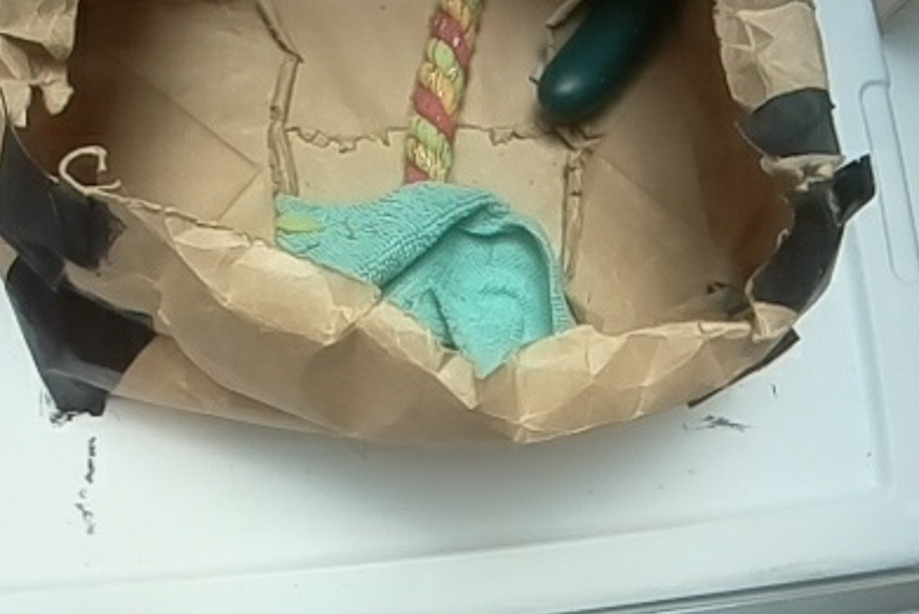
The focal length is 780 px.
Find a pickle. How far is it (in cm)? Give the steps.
Location: (609, 45)
Edges: (581, 4), (648, 60)
Apparent size = sqrt((648 - 581)^2 + (60 - 4)^2) = 87 px
Real size: about 3.2 cm
Depth = focal length * real size / apparent size = 780 * 3.2 / 87 = 28.7 cm
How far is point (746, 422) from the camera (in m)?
0.28
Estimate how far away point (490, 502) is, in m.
0.28
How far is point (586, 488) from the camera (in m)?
0.28
